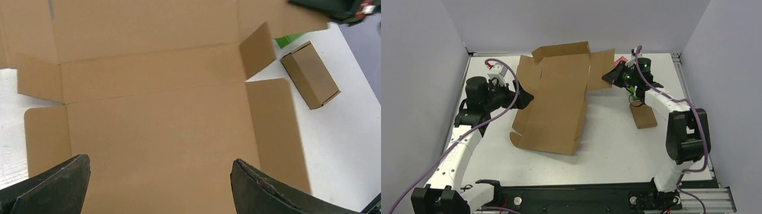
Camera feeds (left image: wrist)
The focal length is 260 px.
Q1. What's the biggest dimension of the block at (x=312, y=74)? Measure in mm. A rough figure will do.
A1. 130

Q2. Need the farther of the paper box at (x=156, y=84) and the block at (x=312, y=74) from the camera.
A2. block

